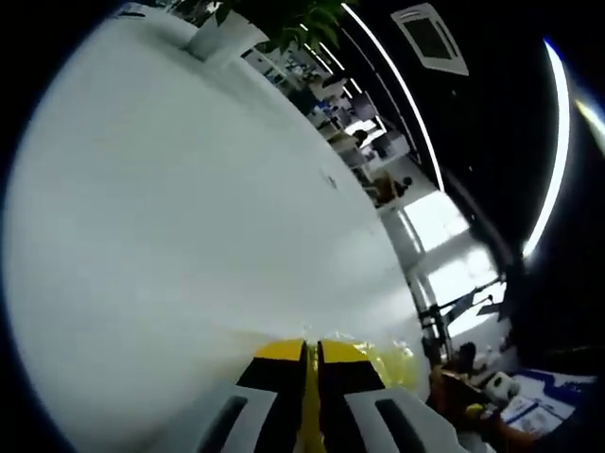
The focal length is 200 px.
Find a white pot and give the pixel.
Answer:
[224, 35]

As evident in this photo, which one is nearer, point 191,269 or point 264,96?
point 191,269

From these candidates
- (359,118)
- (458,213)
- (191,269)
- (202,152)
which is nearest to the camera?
(191,269)

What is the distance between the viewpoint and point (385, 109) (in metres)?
4.98

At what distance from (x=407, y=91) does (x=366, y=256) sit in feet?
13.50

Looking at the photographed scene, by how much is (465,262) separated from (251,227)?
16.580 ft

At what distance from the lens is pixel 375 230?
756mm

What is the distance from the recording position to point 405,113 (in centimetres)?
401.3

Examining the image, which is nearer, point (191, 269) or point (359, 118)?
point (191, 269)

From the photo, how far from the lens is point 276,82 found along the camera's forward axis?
2.16 m

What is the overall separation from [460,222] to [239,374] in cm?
554.0

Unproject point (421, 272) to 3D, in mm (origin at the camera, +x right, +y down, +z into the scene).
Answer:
(2517, 613, 4142)

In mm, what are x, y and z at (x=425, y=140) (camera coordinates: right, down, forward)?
(2603, -2436, 3592)

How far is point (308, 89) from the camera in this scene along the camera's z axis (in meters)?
1.99

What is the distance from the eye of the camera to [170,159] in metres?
0.11

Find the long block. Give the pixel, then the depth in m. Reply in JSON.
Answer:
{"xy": [389, 362], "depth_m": 0.226}

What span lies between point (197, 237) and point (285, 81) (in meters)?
3.12

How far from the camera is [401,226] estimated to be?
3.851ft

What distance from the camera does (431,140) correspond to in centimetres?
352.7
